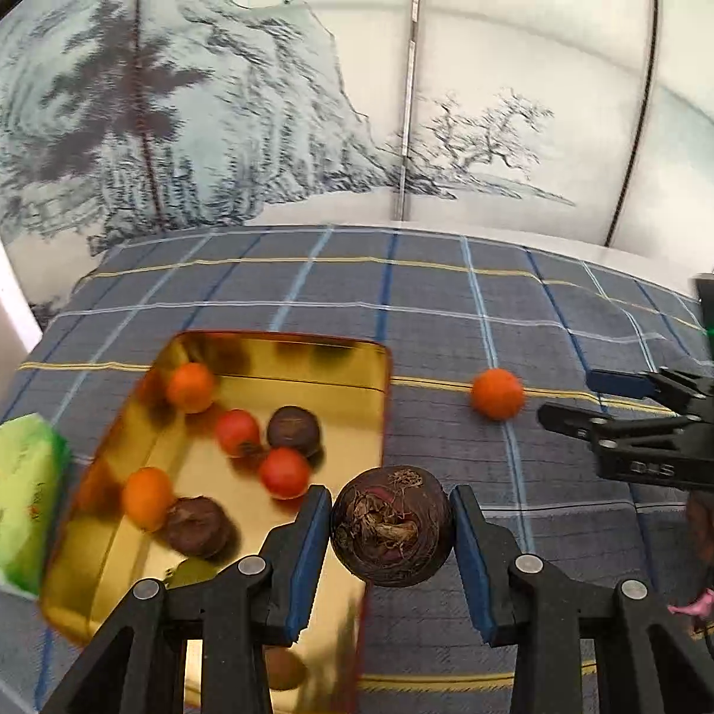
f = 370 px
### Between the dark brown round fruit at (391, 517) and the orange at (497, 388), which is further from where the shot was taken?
The orange.

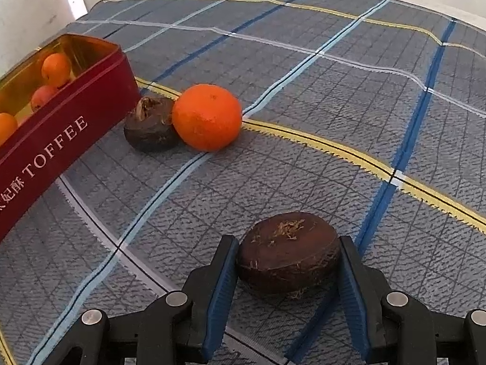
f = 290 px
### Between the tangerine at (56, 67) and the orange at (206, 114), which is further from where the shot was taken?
The tangerine.

